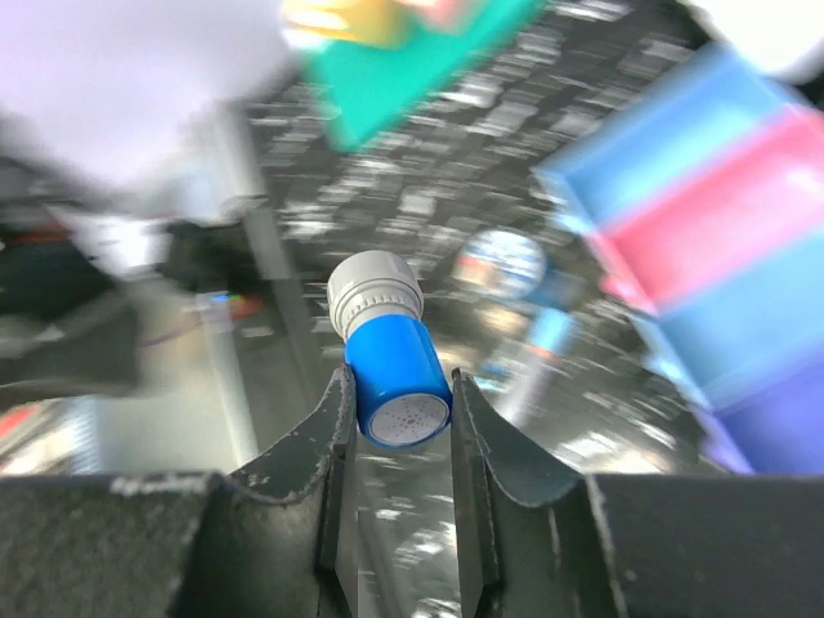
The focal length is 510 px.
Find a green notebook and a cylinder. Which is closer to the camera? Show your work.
Green notebook: at (374, 86), depth: about 62.6 cm
Cylinder: at (376, 299), depth: about 15.9 cm
Comparison: 15.9 < 62.6
Closer: cylinder
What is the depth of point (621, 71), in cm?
48.8
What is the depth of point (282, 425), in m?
0.618
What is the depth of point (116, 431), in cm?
76.9
